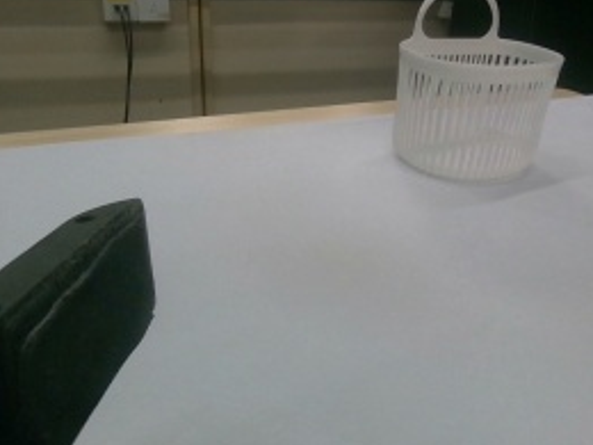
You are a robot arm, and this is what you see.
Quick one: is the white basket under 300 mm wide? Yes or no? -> yes
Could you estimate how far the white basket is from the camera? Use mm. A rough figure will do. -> About 349 mm.
